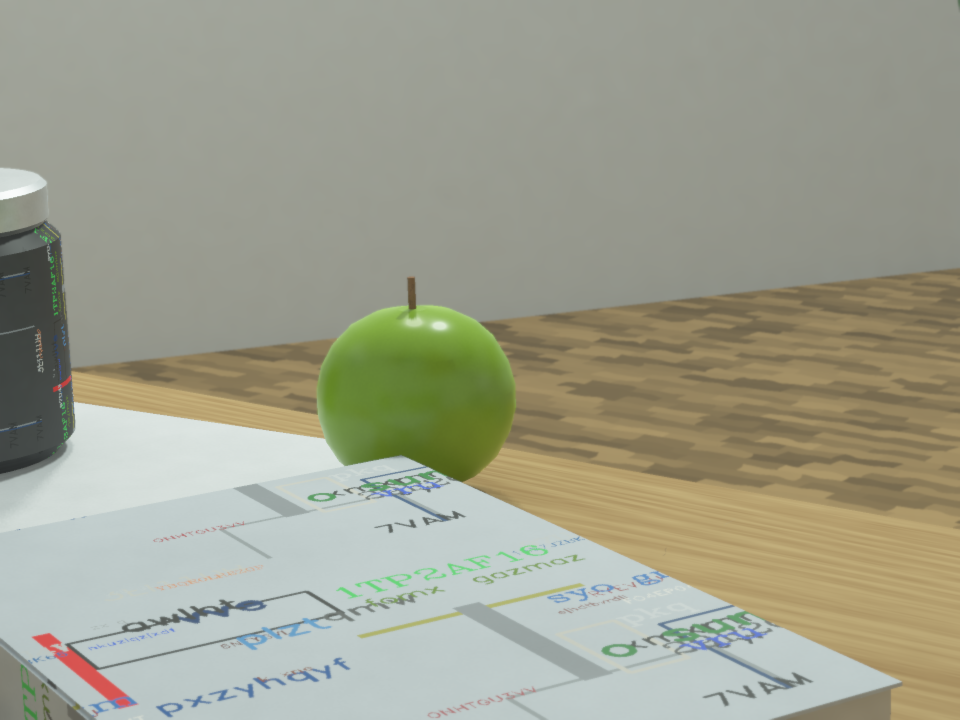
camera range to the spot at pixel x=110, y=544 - 61.8 centimeters.
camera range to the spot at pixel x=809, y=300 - 387.1 centimeters.
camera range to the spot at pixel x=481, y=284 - 378.4 centimeters.
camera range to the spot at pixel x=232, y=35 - 355.3 centimeters.
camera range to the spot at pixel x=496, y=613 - 55.5 centimeters.
